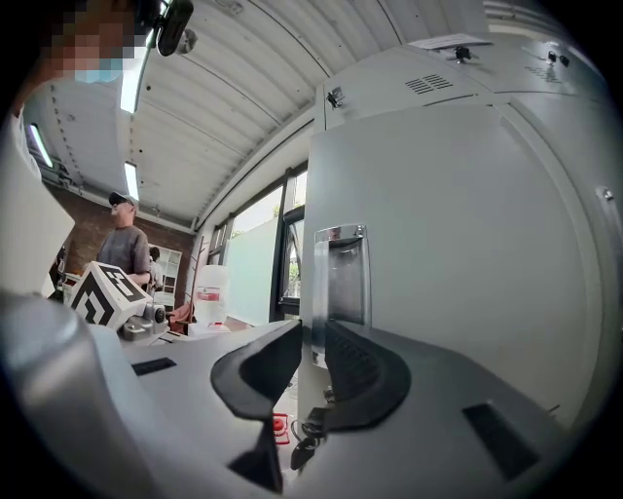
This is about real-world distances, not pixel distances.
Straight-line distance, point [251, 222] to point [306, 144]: 138 centimeters.
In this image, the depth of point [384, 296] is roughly 11 centimeters.
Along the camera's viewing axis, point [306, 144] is 136 centimeters out.
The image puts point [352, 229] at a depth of 12 centimeters.
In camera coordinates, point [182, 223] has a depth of 313 centimeters.
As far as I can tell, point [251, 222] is 216 centimeters from the camera.
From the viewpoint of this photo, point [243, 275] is 187 centimeters away.
